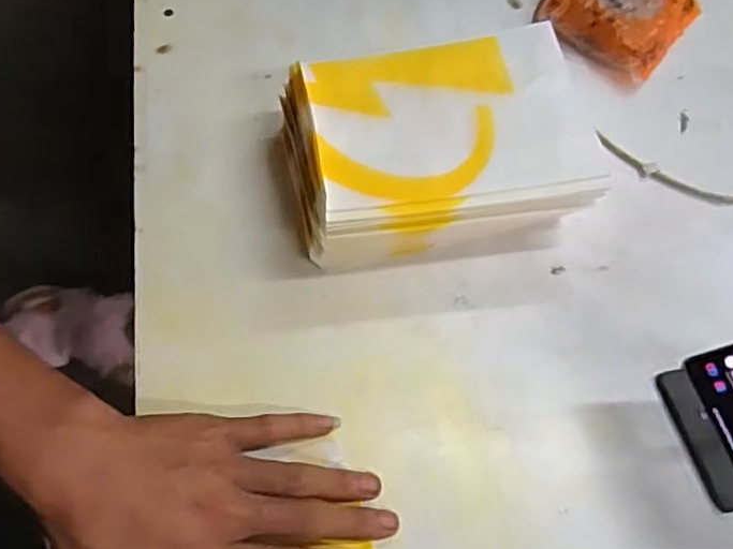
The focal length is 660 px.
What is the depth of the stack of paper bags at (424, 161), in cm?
43.5
